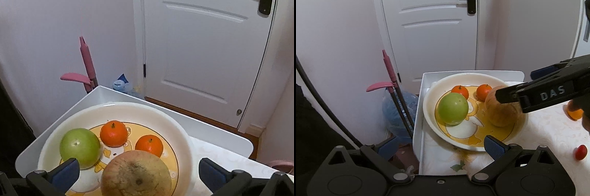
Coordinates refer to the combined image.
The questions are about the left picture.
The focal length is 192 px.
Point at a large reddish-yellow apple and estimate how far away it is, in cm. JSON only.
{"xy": [136, 182], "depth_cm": 17.3}
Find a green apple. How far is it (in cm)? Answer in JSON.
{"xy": [80, 148], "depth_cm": 21.9}
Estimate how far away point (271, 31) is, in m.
0.750
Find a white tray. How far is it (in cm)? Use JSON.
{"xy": [84, 101], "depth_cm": 31.0}
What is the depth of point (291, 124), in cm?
67.3
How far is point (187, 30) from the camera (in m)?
1.038
